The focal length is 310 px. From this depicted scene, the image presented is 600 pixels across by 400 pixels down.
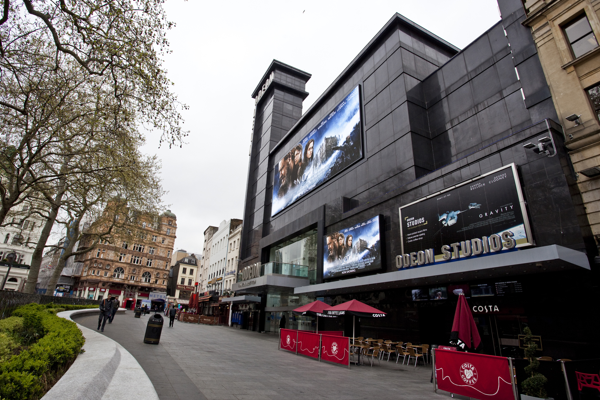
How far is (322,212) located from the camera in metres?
25.4

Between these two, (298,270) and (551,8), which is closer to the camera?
(551,8)

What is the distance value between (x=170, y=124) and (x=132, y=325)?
726 inches

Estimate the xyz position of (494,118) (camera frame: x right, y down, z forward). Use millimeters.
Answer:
(9709, -4052, 15946)

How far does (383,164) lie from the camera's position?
816 inches

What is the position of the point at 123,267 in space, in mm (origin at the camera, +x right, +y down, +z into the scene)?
(-38826, 14919, 68071)

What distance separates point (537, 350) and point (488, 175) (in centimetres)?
668

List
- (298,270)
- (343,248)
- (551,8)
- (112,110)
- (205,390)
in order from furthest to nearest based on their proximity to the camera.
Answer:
(298,270)
(343,248)
(551,8)
(112,110)
(205,390)

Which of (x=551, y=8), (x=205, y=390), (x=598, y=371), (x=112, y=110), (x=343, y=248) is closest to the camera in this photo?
(x=205, y=390)

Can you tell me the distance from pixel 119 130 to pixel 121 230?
1818 centimetres

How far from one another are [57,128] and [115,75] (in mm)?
4413

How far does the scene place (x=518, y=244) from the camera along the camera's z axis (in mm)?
11626

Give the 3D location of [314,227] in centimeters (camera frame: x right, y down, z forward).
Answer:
(126, 241, 2705)

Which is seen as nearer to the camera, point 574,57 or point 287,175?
point 574,57

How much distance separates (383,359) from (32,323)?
50.5 feet

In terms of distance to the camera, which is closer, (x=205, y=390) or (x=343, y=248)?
(x=205, y=390)

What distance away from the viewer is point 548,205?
446 inches

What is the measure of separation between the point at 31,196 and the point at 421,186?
2384 cm

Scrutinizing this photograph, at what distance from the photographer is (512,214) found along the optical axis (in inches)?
477

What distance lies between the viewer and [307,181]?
98.9 ft

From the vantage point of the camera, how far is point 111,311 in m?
21.4

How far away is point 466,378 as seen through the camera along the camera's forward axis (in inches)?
316

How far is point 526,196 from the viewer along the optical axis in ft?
39.4
